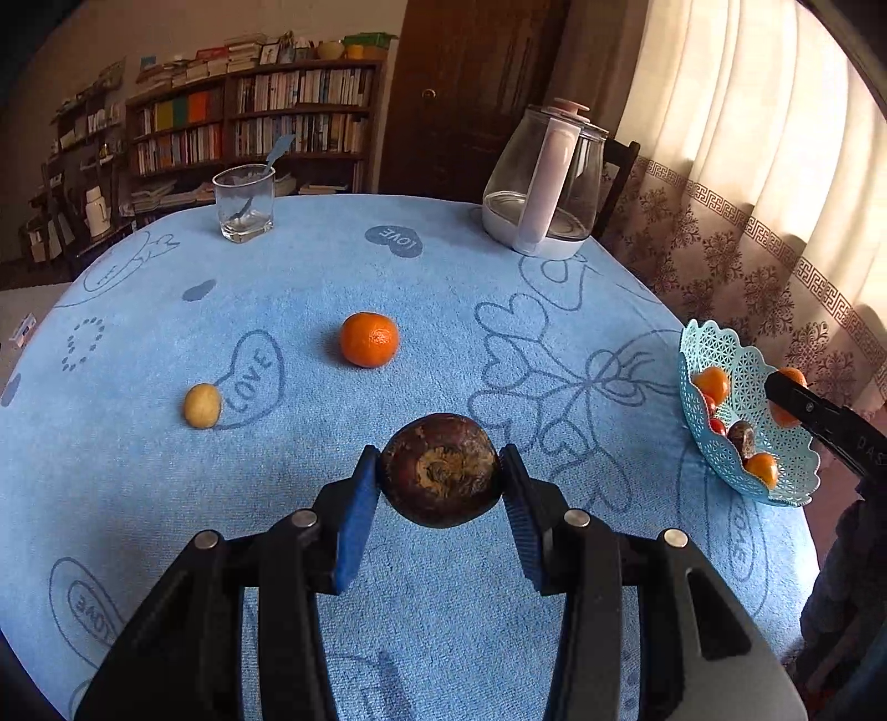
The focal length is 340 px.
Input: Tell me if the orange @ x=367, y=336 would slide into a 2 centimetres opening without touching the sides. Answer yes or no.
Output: no
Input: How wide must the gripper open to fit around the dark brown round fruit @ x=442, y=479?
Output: Maybe 3.9 centimetres.
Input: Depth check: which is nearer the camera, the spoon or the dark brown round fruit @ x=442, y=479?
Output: The dark brown round fruit is the nearer one.
